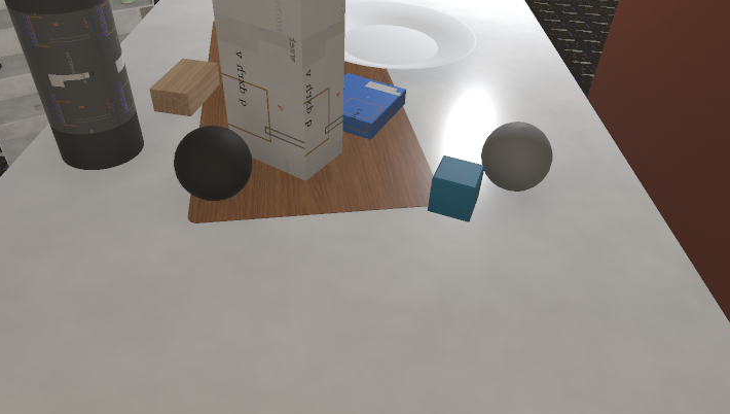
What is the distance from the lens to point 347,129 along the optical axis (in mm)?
597

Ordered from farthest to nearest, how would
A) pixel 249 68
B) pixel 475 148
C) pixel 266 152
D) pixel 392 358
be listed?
1. pixel 475 148
2. pixel 266 152
3. pixel 249 68
4. pixel 392 358

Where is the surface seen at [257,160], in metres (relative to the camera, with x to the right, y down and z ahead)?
(-0.108, -0.047, 0.553)

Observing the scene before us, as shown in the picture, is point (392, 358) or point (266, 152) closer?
point (392, 358)

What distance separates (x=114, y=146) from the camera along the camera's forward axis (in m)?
0.52

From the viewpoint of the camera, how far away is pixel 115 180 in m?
0.52

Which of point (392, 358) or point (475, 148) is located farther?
point (475, 148)

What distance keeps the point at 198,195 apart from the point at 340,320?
0.563 feet

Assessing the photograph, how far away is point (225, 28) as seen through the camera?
1.567 ft

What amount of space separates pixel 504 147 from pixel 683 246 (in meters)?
0.47

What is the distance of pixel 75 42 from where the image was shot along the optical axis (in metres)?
0.45

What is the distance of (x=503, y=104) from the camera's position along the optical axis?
0.67m

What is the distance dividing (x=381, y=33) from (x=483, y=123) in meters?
0.27

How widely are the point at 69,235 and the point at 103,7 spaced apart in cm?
19.2

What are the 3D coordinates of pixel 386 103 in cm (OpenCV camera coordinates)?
(2.4, -11.7, 61.3)

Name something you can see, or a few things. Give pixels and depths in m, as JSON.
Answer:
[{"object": "box", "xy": [282, 57], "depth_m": 0.459}, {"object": "ball", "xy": [213, 163], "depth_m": 0.456}]

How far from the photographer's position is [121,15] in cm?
220.4

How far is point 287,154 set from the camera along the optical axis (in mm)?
522
